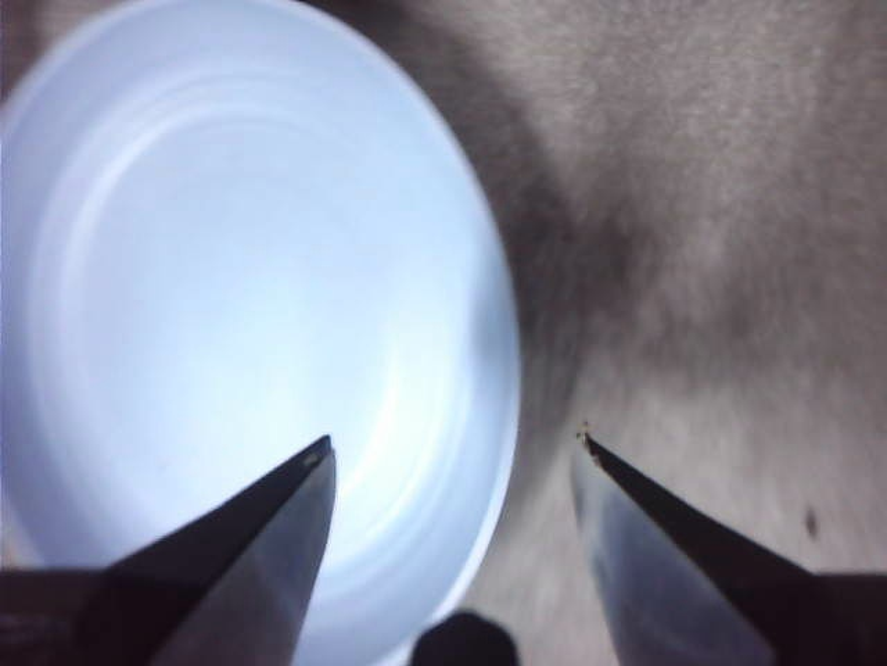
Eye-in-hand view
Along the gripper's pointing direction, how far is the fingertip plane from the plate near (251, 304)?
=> Something like 3.3 in.
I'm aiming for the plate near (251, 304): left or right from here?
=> Hmm, left.
